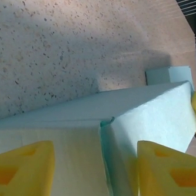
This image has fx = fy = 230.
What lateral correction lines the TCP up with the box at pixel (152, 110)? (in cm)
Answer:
right by 3.2 cm
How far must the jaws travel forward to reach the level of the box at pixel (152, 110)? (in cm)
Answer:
3.3 cm
